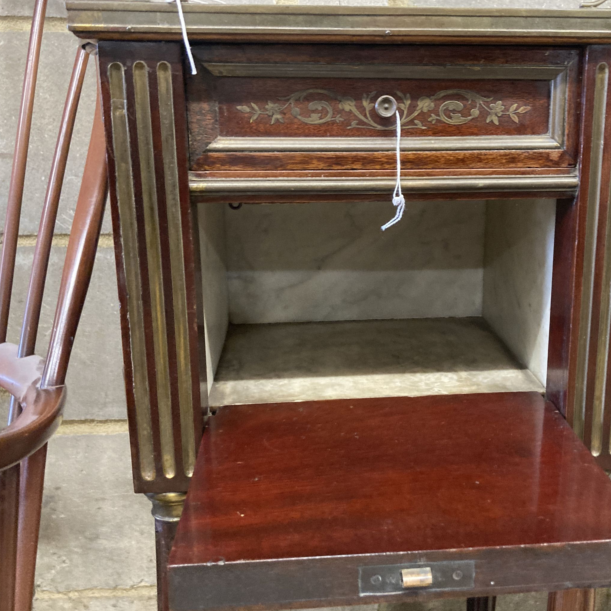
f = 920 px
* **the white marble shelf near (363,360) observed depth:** 777 millimetres
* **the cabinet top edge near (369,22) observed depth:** 552 millimetres
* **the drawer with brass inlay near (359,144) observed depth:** 585 millimetres
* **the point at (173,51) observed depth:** 554 millimetres
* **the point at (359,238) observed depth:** 902 millimetres
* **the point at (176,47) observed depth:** 553 millimetres
